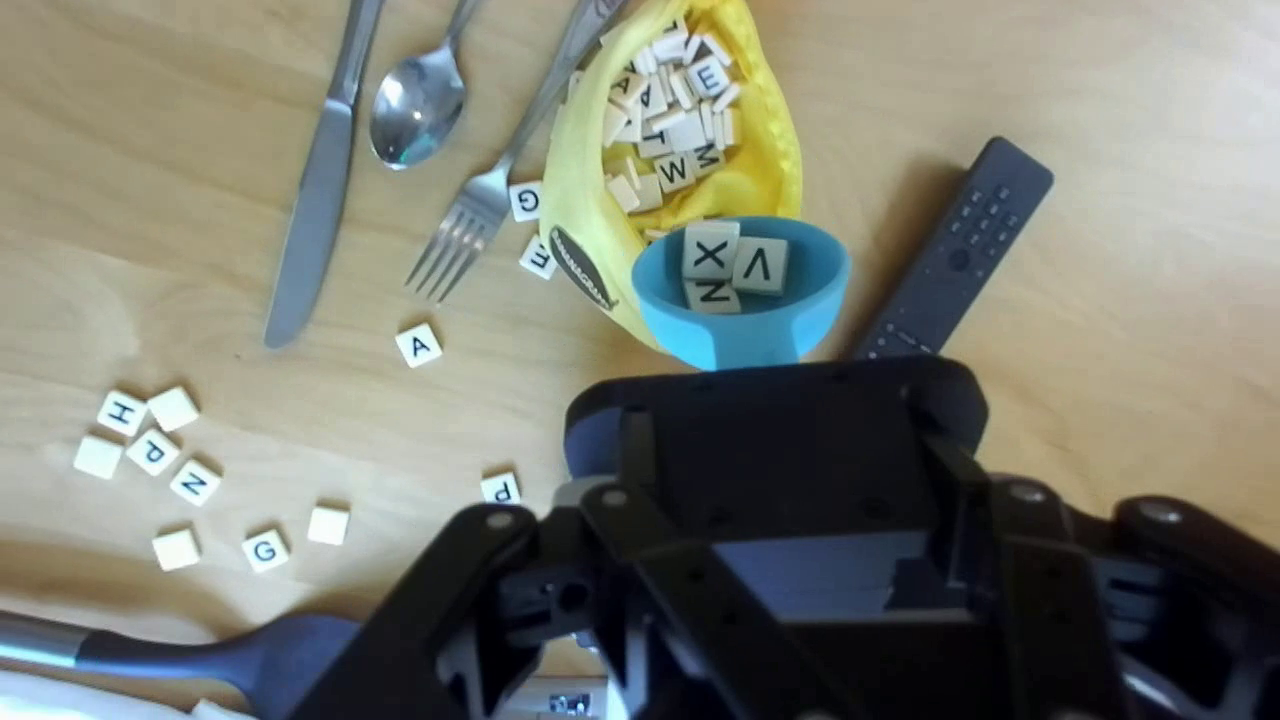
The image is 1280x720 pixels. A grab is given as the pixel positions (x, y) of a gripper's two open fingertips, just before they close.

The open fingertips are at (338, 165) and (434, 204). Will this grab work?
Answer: No

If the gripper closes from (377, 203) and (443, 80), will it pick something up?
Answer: No

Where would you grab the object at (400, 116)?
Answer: [[364, 81], [473, 139]]

